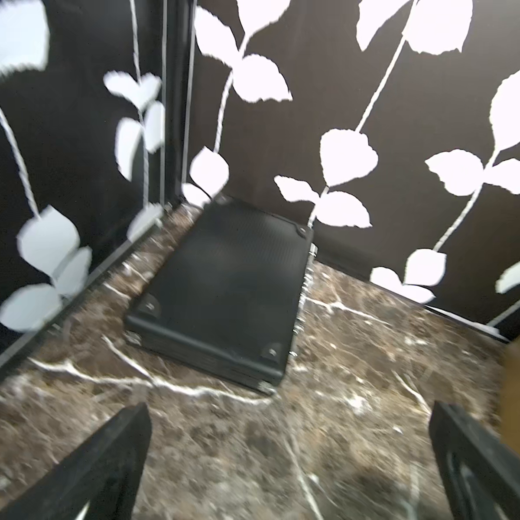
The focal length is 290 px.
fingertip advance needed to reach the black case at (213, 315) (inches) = 9.3
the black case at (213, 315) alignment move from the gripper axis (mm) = 99 left; 147 down
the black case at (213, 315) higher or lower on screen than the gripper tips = higher
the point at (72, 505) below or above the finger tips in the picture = below
